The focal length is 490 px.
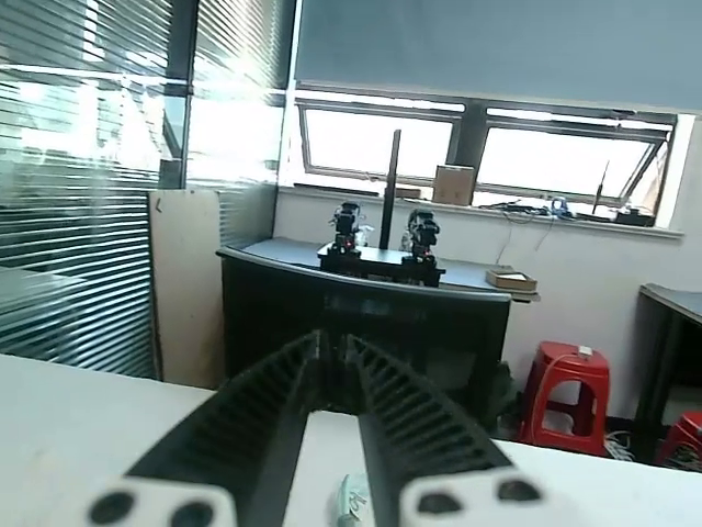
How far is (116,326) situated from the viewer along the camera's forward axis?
127.5 cm

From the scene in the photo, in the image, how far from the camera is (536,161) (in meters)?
2.148

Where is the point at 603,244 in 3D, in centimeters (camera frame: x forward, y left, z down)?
(212.5, -102.8, -8.4)

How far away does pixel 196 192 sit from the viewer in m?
1.461

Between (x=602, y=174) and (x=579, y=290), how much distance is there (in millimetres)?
508

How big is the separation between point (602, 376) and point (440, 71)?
1376mm

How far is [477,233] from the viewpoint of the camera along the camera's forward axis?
7.229ft

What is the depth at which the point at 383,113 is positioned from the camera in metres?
2.204

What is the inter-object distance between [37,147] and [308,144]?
1.447 metres

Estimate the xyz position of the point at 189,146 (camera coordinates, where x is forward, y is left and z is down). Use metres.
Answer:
(1.414, 0.497, -0.334)

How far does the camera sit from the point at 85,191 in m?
1.077

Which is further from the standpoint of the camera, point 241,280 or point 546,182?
point 546,182

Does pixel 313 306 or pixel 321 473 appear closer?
pixel 321 473

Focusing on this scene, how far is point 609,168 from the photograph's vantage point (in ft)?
6.932

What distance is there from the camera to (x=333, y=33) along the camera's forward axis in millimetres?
2011

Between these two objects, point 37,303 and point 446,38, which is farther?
point 446,38

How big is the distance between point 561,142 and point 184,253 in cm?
159.9

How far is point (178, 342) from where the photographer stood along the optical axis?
1453mm

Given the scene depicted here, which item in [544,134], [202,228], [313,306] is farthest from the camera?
[544,134]

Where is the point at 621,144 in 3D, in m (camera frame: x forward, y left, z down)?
(2.085, -1.082, -0.502)

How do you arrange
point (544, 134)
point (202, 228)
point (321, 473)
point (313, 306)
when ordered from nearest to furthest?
point (321, 473)
point (313, 306)
point (202, 228)
point (544, 134)

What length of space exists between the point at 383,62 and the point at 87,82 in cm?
127.3

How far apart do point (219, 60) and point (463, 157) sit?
1.132 meters
